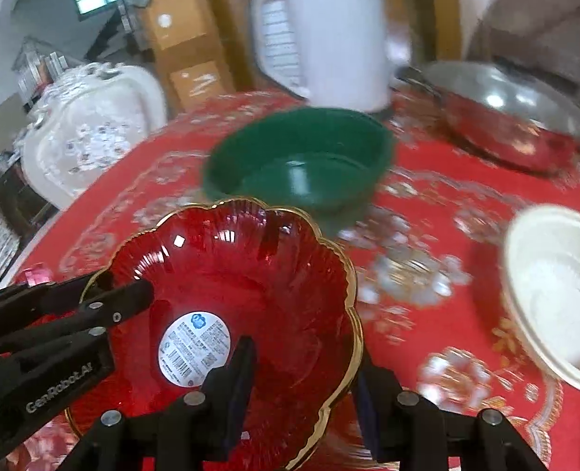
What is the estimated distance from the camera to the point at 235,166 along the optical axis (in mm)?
295

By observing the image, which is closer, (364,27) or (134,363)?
(134,363)

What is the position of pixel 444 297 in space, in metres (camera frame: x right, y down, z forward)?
(0.110, 0.042, 0.182)

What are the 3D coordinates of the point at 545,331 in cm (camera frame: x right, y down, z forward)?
(18.4, 6.2, 13.9)

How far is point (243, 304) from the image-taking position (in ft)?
0.49

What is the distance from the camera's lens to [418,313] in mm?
178

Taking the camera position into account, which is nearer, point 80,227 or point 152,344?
point 152,344

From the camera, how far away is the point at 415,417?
0.198 feet

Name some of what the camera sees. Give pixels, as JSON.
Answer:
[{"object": "white disposable bowl", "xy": [572, 298]}]

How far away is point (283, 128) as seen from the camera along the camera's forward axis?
309 mm

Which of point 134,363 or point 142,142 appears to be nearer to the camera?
point 134,363

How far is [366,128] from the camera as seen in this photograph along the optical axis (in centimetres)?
26.9

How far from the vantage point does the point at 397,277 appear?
0.20 m

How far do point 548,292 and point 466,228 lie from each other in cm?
9.3

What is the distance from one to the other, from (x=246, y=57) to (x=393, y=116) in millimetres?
835

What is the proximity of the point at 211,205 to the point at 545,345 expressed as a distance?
204 millimetres

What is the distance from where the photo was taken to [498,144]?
9.95 inches

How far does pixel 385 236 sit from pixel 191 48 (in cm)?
113.3
